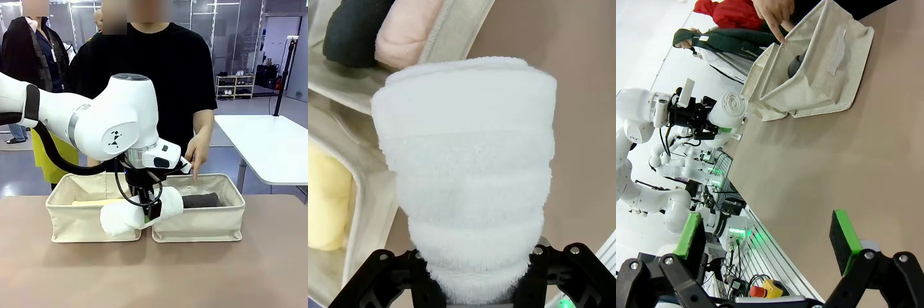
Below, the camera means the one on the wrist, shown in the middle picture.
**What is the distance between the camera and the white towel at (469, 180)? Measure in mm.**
About 79 millimetres from the camera.

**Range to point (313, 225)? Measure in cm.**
Roughly 30.7 centimetres from the viewpoint.

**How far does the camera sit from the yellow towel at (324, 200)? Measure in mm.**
Around 293 millimetres.

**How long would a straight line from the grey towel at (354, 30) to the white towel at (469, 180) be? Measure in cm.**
It's about 22.8 centimetres.

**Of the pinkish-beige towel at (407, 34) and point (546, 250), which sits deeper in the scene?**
The pinkish-beige towel at (407, 34), I'd say.

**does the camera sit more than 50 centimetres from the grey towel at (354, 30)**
No

